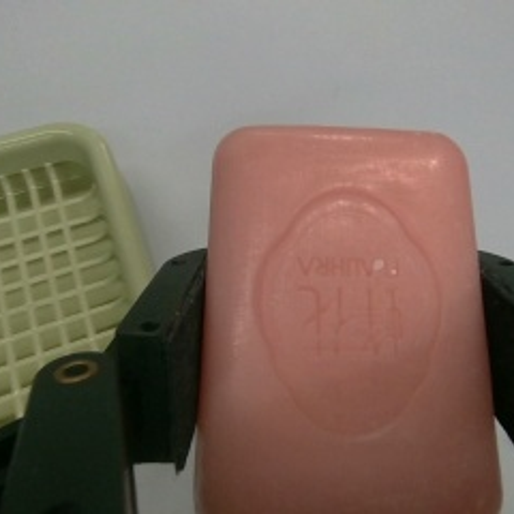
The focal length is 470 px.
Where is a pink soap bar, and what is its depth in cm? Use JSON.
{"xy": [348, 425], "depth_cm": 7.5}
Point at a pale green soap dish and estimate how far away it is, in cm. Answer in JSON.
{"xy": [7, 264], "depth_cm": 16.8}
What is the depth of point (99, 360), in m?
0.068
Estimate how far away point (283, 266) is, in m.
0.080
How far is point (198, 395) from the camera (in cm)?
8.0
